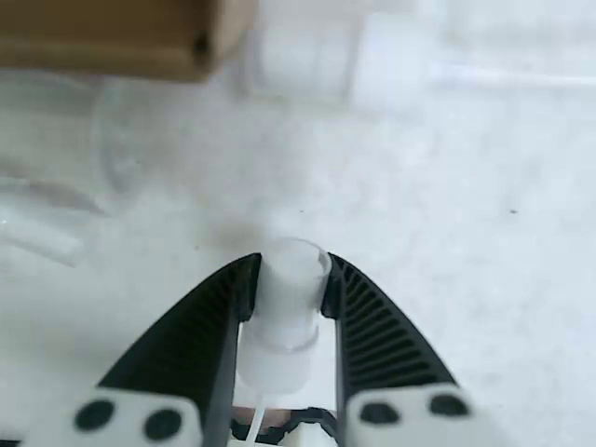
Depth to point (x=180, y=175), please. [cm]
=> That's 13.7cm.
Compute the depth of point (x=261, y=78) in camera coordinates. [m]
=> That's 0.117m.
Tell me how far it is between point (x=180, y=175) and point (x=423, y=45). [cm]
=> I get 8.2cm.
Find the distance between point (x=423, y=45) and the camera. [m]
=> I'd say 0.109m.
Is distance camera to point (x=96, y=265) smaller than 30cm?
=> Yep.
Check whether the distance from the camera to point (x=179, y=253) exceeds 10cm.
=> Yep.
